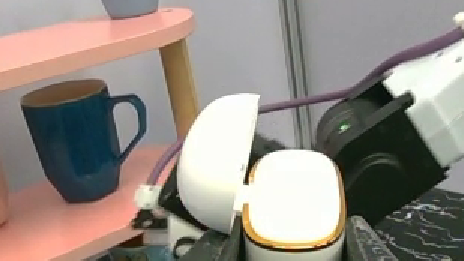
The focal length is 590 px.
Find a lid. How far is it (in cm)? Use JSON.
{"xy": [215, 153], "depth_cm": 13.5}
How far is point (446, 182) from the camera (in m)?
0.960
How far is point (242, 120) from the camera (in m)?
0.144
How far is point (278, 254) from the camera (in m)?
0.118
